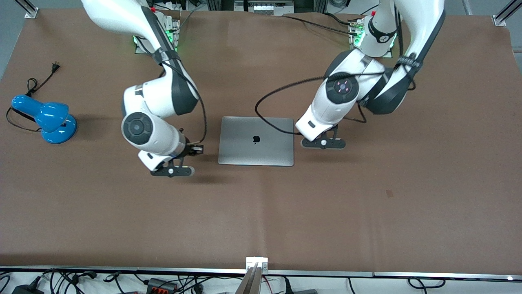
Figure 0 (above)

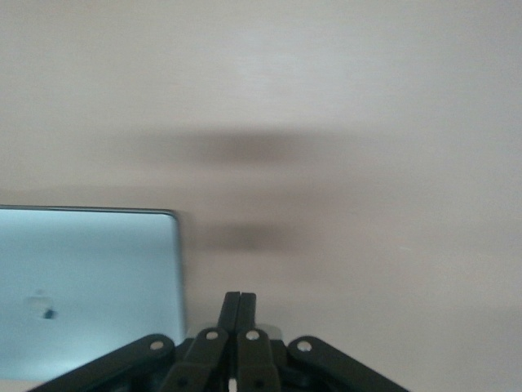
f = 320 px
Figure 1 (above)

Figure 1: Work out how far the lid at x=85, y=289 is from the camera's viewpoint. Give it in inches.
13.1 inches.
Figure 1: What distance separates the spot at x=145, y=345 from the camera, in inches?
4.2 inches.
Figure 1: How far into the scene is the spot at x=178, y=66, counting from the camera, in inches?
10.9 inches.
